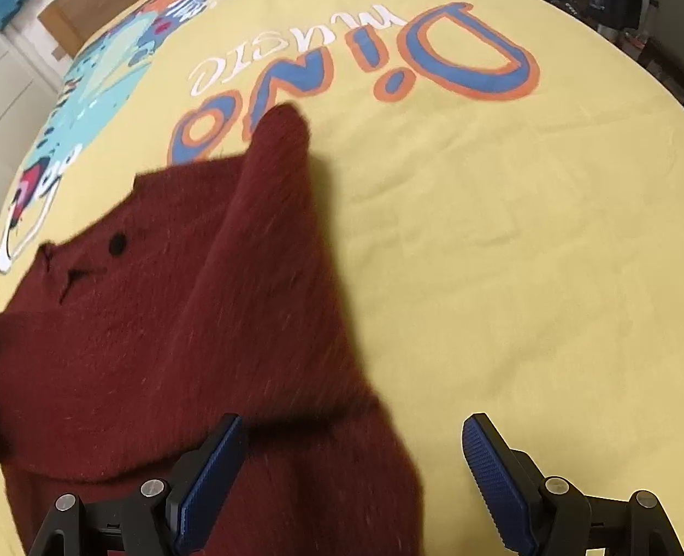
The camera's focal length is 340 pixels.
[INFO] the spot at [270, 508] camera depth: 138 millimeters
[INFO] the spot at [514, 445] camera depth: 129 millimeters
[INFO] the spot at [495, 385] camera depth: 143 millimeters
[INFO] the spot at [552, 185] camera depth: 177 millimeters
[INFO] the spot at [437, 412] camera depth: 145 millimeters
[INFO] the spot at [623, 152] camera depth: 177 millimeters
